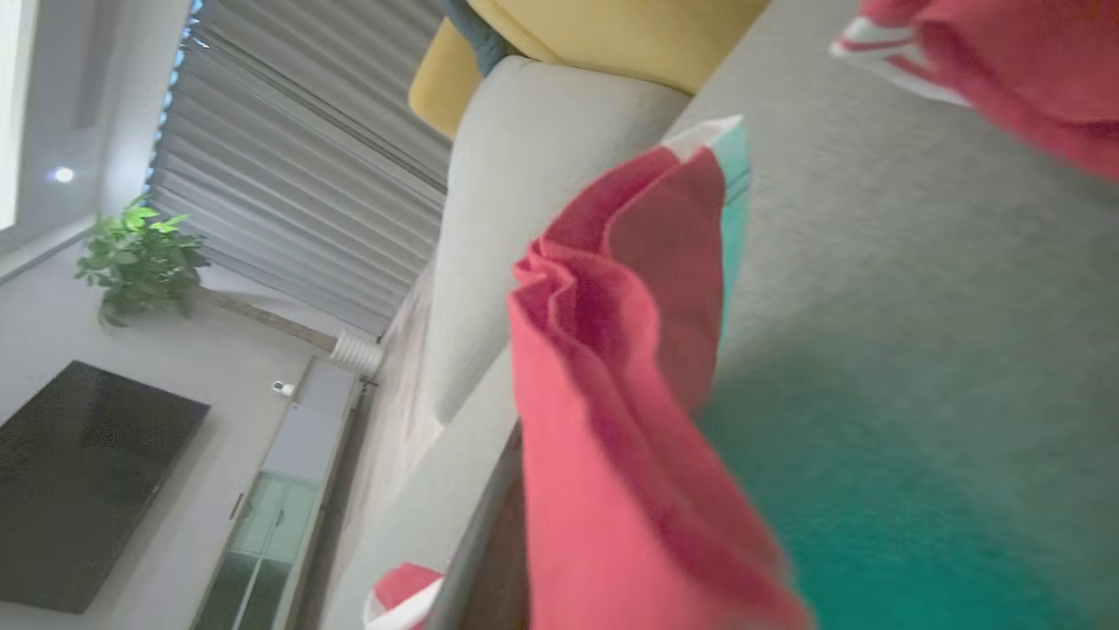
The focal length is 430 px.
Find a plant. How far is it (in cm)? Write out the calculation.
Location: (145, 259)
Edges: (117, 326), (162, 221)
Apparent size = sqrt((162 - 117)**2 + (326 - 221)**2) = 114 px
True size ~ 73.2 cm
Distance = focal length * true size / apparent size = 430 * 73.2 / 114 = 276.1 cm
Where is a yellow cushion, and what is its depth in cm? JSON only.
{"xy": [654, 40], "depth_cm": 44.1}
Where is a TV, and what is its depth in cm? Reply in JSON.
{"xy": [94, 440], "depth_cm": 202.2}
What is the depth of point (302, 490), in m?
2.272
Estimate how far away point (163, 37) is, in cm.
264.9
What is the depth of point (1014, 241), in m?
0.103
